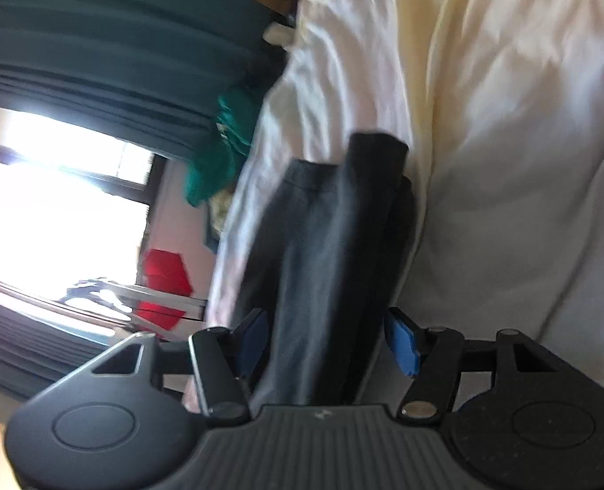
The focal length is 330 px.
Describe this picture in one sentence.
A black gripper with blue-tipped fingers is close to a dark grey piece of fabric on a pale, wrinkled sheet, with a bright window and dark curtains in the background.

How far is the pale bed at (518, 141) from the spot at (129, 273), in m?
Approximately 2.108 meters.

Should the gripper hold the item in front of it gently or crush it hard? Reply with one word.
Gently

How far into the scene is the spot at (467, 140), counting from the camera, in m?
It's 0.154 meters away.

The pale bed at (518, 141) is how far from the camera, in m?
It's roughly 0.124 meters from the lens.

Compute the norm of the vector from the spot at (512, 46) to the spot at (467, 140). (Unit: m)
0.066 meters or so.

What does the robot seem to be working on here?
It seems to be picking up or folding a dark piece of cloth.

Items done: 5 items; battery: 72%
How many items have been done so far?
5 items

